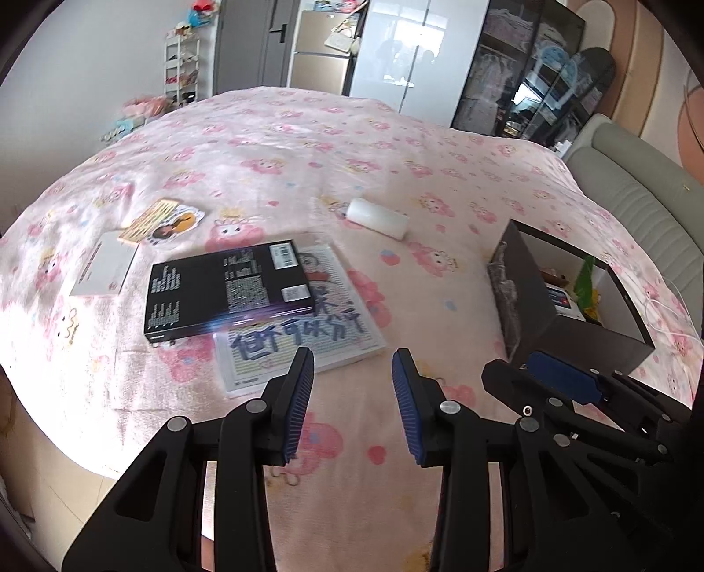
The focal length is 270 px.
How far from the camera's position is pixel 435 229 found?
1.596ft

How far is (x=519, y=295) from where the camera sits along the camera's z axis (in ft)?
1.091

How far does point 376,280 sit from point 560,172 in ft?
3.905

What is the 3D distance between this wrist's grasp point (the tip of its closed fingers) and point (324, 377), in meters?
0.132

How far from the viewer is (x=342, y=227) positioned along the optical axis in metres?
0.419

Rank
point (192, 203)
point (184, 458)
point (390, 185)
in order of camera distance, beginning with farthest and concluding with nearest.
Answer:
point (390, 185) > point (192, 203) > point (184, 458)

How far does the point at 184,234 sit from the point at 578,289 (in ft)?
2.155

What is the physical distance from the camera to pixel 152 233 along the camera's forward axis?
12.11 inches

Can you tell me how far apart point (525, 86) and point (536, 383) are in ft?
7.527

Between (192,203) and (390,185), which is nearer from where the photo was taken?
(192,203)

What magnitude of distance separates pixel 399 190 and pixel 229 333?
456 millimetres

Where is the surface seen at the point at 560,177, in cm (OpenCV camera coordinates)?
(94.8, -49.5, 87.1)

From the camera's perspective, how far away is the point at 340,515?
158 mm

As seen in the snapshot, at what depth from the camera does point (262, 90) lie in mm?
1016

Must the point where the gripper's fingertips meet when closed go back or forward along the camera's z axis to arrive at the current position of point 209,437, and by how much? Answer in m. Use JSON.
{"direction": "back", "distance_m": 0.067}

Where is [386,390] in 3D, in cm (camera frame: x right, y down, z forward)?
(3.5, 10.2, 25.3)

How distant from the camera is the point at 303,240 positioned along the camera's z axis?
37.2cm

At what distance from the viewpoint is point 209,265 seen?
0.912ft

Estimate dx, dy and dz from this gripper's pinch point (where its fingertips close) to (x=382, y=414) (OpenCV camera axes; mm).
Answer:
(30, 84, 102)

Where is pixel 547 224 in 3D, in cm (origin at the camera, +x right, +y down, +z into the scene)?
(57.9, -18.4, 62.6)

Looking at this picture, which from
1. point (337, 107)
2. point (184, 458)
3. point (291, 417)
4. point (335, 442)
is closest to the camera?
point (184, 458)

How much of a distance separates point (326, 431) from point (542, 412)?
178 millimetres

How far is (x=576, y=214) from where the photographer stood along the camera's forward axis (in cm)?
63.2

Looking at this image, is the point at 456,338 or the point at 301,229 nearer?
the point at 456,338

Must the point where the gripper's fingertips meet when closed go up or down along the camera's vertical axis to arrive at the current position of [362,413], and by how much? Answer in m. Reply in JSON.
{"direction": "down", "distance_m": 0.081}

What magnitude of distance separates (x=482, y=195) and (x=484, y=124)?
1484 millimetres

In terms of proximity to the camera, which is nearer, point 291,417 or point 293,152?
point 291,417
